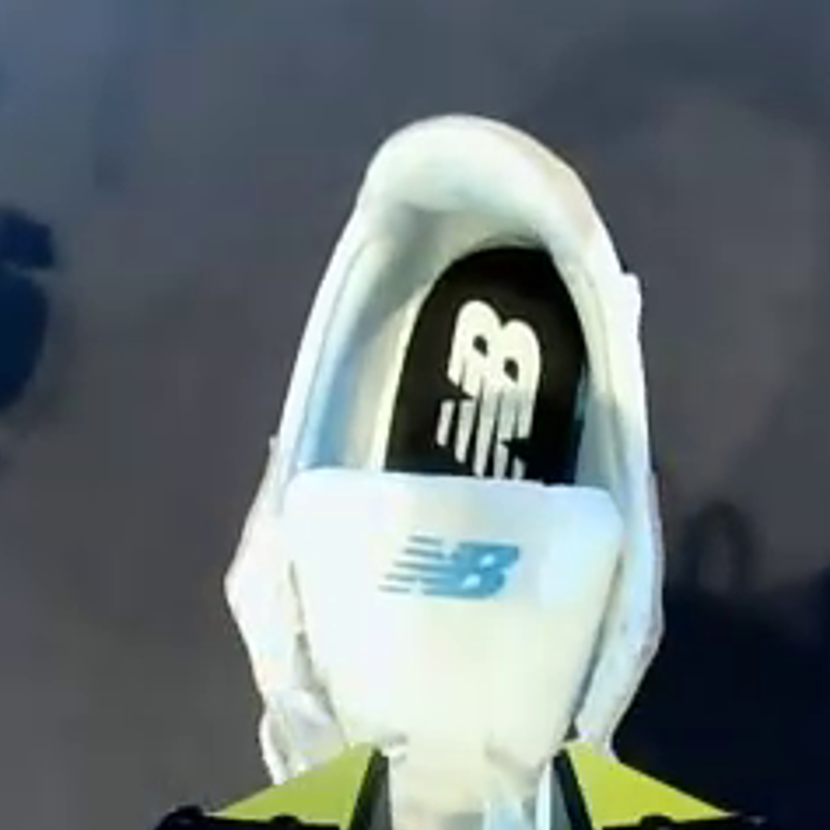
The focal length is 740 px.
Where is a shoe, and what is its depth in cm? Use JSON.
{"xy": [446, 572], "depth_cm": 15.6}
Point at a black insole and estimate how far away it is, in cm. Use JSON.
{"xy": [492, 379], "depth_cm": 21.8}
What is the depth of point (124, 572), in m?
0.27
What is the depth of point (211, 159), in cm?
29.1
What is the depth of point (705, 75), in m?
0.27
